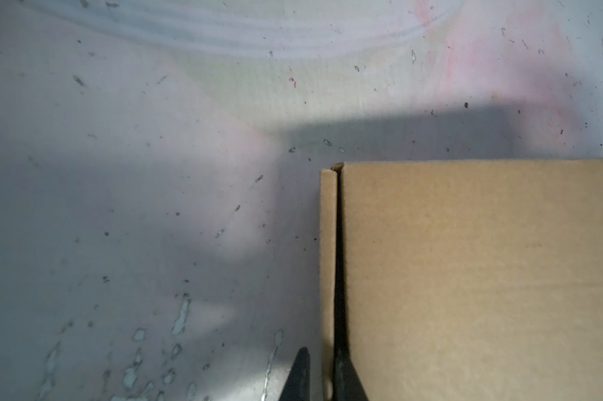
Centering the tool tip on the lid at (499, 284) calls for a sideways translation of 85 millimetres right.
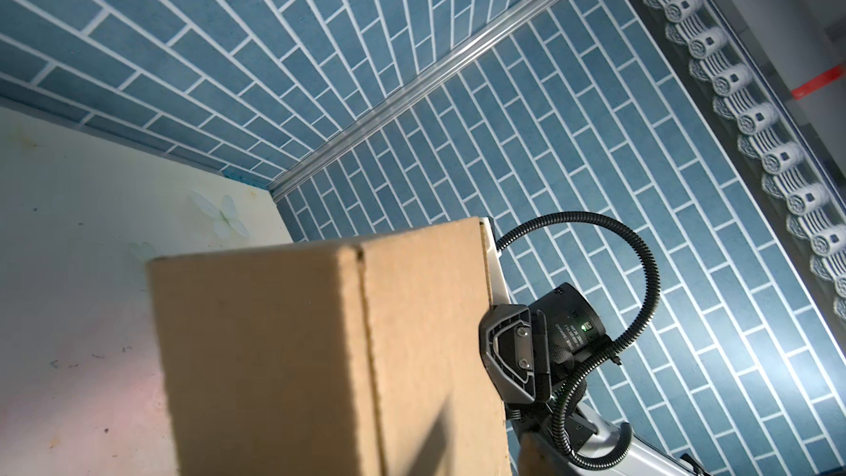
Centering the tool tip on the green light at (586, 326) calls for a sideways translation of 196 millimetres right.
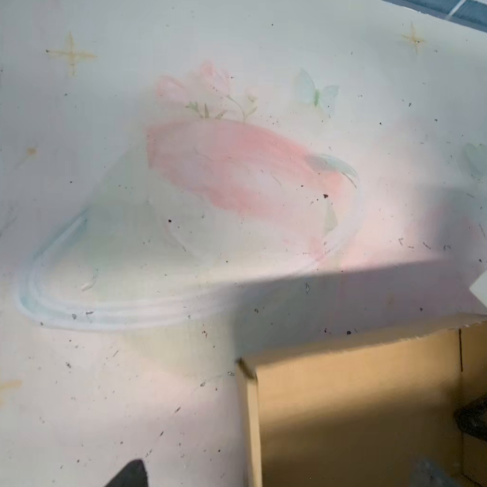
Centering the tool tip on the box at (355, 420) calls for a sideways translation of 64 millimetres right.
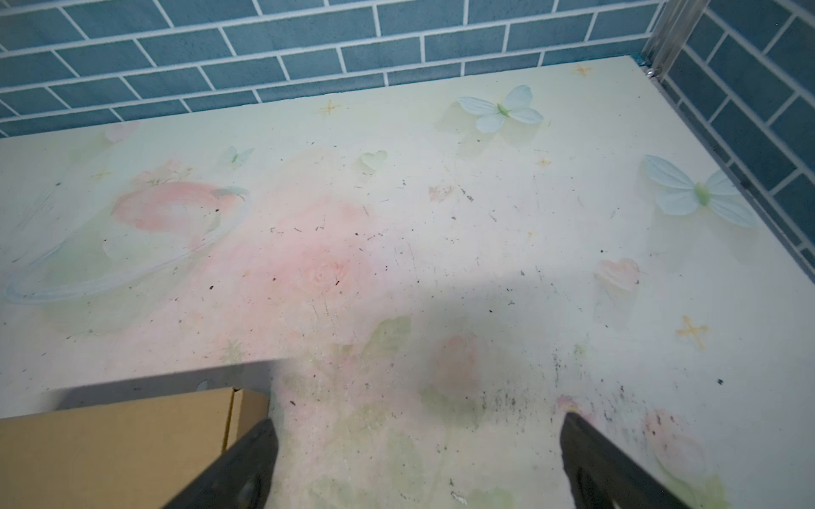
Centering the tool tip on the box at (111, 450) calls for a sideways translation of 207 millimetres left.
